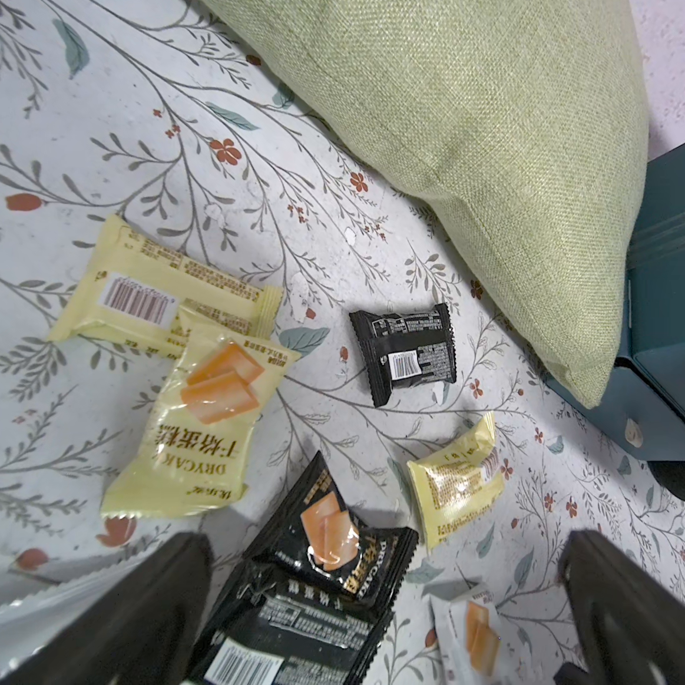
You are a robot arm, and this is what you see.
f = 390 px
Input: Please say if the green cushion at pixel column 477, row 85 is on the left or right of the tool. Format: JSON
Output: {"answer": "right"}
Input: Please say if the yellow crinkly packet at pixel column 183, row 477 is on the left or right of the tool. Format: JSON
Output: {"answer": "left"}
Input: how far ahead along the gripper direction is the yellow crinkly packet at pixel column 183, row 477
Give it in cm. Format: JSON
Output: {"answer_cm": 4.9}
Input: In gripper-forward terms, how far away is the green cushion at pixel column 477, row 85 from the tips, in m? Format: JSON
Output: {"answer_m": 0.162}
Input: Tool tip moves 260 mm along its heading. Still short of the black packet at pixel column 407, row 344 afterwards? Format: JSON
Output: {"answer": false}
